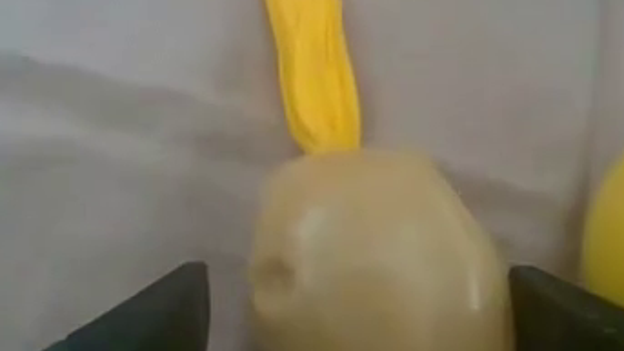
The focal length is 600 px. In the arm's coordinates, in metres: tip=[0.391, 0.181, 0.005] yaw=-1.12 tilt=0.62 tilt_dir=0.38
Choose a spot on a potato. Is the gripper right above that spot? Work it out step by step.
Potato: pixel (381, 308)
Going straight down, the gripper lands at: (365, 300)
Offset right in the picture ~ 0.000 m
Offset up in the picture ~ -0.003 m
Picture right, in the arm's axes = (cos(yaw), sin(yaw)) = (cos(-1.12), sin(-1.12)) = (0.436, -0.900)
Picture up, in the arm's axes = (-sin(yaw), cos(yaw)) = (0.900, 0.436)
Move = offset right * picture right + offset up * picture up = 0.000 * (0.436, -0.900) + (-0.003) * (0.900, 0.436) = (-0.003, -0.001) m
Goal = tip + move = (0.391, 0.181) + (-0.003, -0.001) = (0.388, 0.180) m
Distance to move = sqrt((-0.003)**2 + (-0.001)**2) = 0.003 m
Lined up (within 0.02 m)? 0.003 < 0.02, so yes
